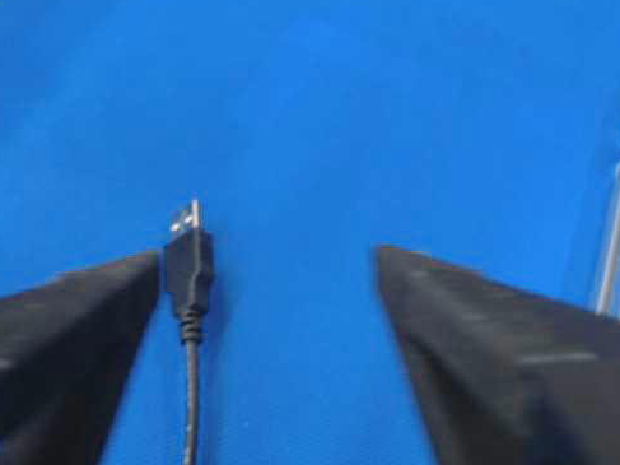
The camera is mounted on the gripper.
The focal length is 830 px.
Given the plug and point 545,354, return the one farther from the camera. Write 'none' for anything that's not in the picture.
the plug
